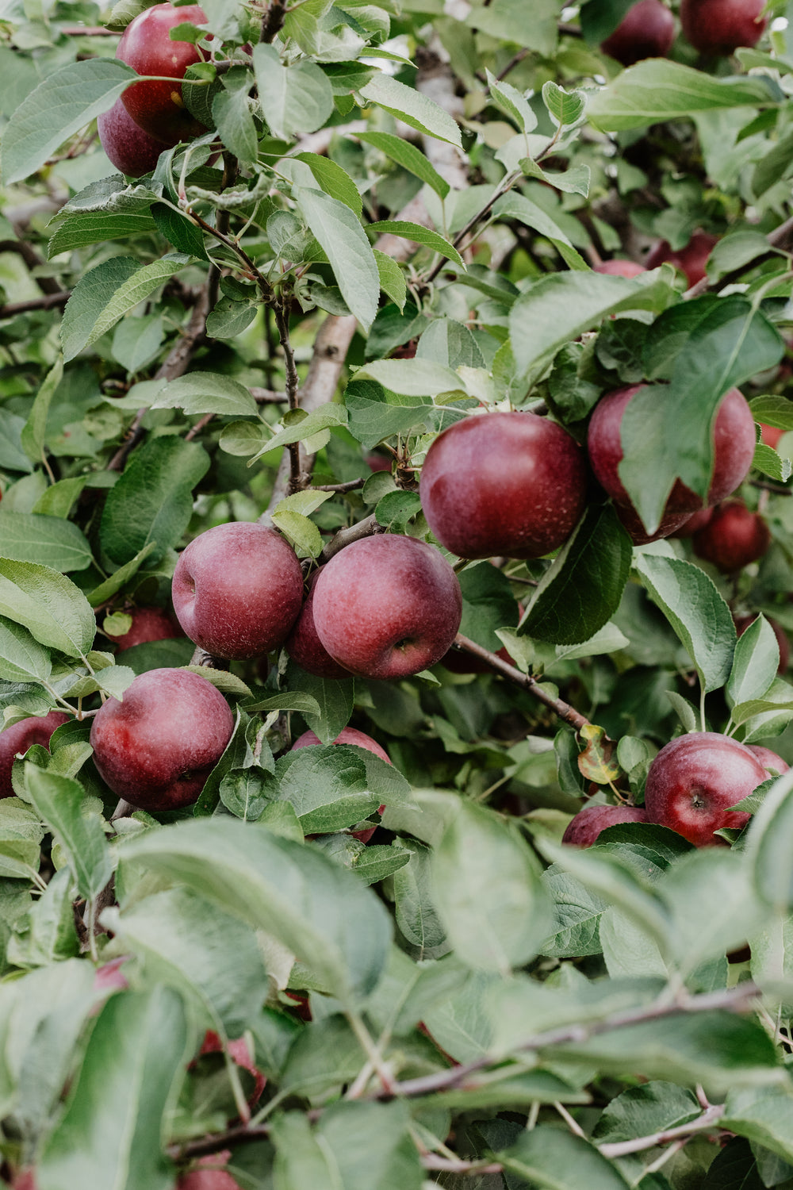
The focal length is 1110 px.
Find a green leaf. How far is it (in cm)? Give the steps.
Pixel: (277, 896)
Endpoints: (147, 832), (387, 956)
Apparent size = sqrt((387 - 147)^2 + (956 - 832)^2) = 270 px
Physical size ≈ 9.1 cm
Distance from the camera = focal length * physical size / apparent size = 1110 * 9.1 / 270 = 37.4 cm
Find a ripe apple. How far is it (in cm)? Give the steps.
Pixel: (503, 485)
Endpoints: (419, 494), (585, 476)
Apparent size = sqrt((585 - 419)^2 + (494 - 476)^2) = 167 px
Physical size ≈ 7.4 cm
Distance from the camera = focal length * physical size / apparent size = 1110 * 7.4 / 167 = 49.2 cm
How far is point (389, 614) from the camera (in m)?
0.56
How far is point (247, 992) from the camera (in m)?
0.39
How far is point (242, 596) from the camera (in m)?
0.60
